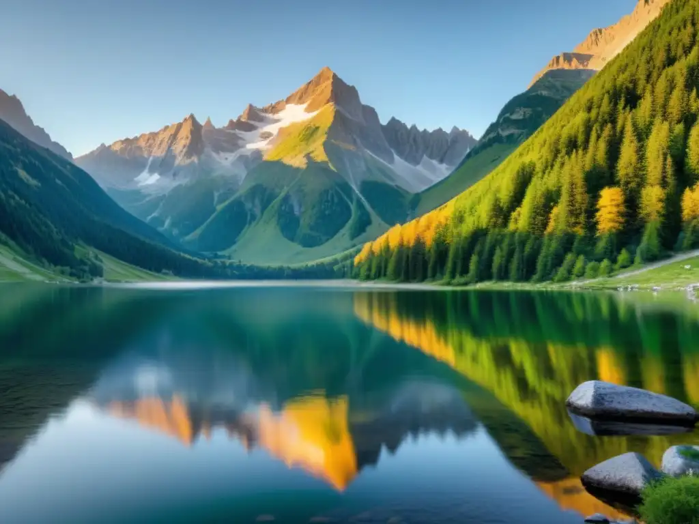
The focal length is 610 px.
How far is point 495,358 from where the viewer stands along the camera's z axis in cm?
4956

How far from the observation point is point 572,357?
159 ft

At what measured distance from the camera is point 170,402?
35.5 metres

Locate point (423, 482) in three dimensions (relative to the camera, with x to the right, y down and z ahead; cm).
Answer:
(265, 790, 2183)

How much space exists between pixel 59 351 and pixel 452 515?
46.6 m

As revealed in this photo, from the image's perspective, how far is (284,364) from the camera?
49.6m

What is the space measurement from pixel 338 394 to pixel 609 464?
1914 cm

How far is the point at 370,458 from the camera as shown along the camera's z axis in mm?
24484

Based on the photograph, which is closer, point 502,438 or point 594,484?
point 594,484

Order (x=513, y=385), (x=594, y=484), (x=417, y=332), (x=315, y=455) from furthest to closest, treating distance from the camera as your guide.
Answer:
(x=417, y=332)
(x=513, y=385)
(x=315, y=455)
(x=594, y=484)

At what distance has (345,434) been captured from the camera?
27.8 metres

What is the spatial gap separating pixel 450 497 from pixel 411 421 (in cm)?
1050

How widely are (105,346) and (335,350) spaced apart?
888 inches

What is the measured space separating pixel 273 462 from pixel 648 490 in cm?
1343

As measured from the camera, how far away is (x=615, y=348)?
5191 cm

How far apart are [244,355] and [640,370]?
32.3 meters

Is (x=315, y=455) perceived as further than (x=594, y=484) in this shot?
Yes

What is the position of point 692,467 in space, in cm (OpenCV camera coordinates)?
(1099, 659, 1953)

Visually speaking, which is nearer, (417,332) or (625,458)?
(625,458)

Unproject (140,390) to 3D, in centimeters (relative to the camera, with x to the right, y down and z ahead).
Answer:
(-1334, 820, 3888)

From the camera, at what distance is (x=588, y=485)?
67.8ft

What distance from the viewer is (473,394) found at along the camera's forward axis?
3681cm

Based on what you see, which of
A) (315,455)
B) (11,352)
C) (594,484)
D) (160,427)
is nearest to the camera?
(594,484)
